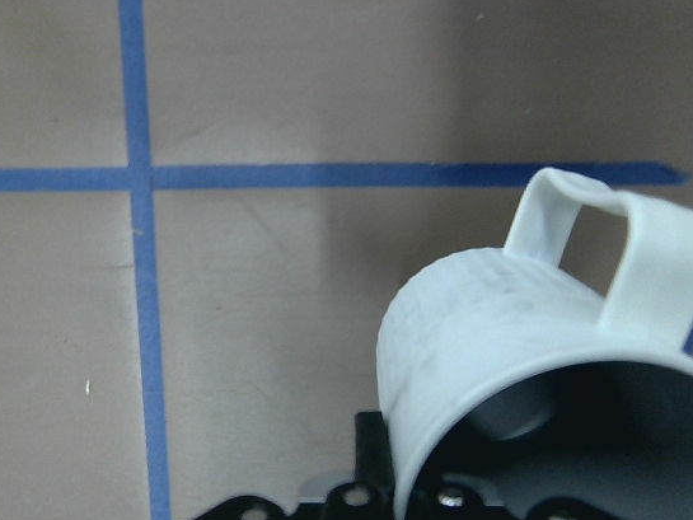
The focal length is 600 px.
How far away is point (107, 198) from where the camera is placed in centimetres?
25.2

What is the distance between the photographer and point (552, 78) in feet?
0.784

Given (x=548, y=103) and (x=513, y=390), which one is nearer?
(x=513, y=390)

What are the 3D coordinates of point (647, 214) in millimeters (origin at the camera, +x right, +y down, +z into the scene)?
(74, -11, 147)

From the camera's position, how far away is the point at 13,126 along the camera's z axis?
246 mm

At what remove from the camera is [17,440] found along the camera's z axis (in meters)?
0.280

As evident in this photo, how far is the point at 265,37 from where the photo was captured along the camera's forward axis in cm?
23.6

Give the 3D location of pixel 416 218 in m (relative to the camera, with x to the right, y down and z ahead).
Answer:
(0.030, -0.018, 0.253)

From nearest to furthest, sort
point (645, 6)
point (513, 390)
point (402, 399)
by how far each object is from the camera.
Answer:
point (402, 399), point (513, 390), point (645, 6)

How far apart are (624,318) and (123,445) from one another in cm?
23.1

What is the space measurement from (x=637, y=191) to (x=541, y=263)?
0.252 feet

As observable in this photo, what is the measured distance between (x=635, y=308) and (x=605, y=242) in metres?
0.118

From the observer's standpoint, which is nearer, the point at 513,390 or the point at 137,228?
the point at 513,390

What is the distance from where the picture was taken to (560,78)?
0.239 metres

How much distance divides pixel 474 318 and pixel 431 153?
107mm

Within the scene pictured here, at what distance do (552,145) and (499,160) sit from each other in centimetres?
2.2

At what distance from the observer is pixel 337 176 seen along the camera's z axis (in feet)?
0.818

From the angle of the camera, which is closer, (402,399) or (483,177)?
(402,399)

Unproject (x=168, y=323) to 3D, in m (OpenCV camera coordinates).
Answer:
(-0.080, 0.029, 0.265)

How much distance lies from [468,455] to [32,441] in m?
0.207

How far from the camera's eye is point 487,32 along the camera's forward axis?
0.771 feet

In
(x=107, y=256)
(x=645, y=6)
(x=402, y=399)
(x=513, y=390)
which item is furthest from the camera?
(x=107, y=256)

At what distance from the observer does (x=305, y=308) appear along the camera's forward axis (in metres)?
0.263
